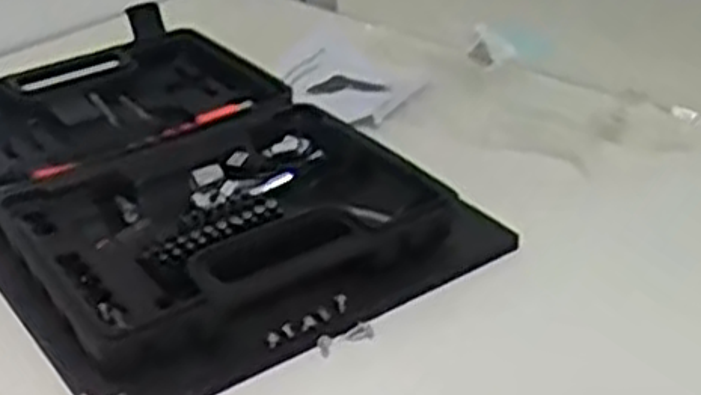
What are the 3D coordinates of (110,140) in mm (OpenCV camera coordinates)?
(-160, -38, 652)

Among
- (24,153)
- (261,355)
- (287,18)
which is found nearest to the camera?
(261,355)

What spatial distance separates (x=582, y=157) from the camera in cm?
64.6

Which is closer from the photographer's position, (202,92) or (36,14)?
(202,92)

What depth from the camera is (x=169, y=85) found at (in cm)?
72.6

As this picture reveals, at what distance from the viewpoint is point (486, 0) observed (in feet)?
2.630

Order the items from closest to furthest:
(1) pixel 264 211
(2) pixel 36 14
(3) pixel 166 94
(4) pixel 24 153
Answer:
(1) pixel 264 211 → (4) pixel 24 153 → (3) pixel 166 94 → (2) pixel 36 14

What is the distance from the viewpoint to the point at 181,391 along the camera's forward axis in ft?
1.466

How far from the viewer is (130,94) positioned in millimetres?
699

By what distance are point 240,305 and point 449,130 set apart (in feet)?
0.874

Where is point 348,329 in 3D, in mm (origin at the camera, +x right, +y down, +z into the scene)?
(-1, 66, 491)

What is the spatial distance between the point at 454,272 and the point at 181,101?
0.268 metres

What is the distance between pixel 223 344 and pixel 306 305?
0.049 metres

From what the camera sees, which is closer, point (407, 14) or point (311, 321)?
point (311, 321)

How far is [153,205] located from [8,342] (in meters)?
0.115

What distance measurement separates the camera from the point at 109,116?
674mm

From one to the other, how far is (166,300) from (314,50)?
35.1 centimetres

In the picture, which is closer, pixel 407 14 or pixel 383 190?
pixel 383 190

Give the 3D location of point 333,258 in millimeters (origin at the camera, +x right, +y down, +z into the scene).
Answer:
(-9, 32, 505)

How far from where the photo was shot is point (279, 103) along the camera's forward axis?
0.647m

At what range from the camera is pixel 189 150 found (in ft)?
1.922

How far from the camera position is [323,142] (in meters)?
0.613

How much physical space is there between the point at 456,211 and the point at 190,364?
0.174 m
